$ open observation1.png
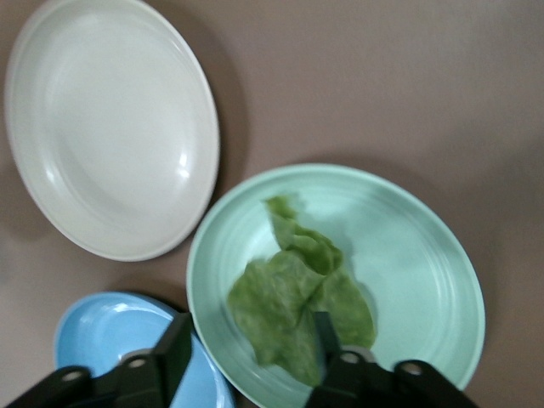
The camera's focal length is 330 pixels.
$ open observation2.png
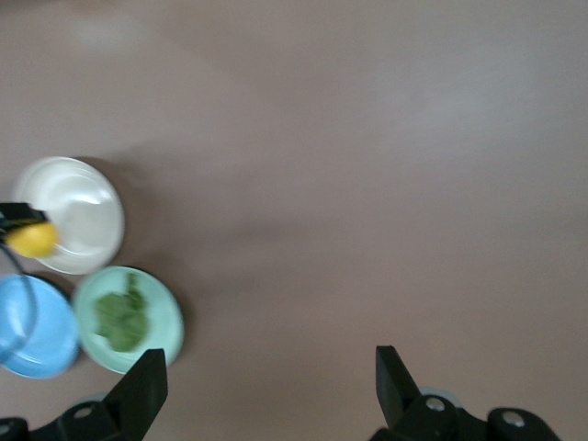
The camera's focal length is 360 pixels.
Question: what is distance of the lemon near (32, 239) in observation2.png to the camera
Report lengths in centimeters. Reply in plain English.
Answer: 47.6cm or so.

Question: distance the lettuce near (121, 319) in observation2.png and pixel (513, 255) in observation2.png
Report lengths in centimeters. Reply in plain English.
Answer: Best guess: 64.1cm.

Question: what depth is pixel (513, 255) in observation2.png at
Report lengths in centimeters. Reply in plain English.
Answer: 52.2cm from the camera.

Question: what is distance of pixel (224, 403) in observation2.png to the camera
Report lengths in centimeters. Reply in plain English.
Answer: Close to 63.6cm.

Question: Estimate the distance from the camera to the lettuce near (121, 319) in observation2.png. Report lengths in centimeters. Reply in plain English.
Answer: Its depth is about 61.1cm.

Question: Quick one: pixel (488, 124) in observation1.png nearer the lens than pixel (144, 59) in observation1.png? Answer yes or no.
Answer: Yes

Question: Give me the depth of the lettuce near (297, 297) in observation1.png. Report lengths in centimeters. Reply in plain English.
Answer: Maybe 22.0cm.

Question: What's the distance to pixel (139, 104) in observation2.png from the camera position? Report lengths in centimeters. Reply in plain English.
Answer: Close to 56.9cm.

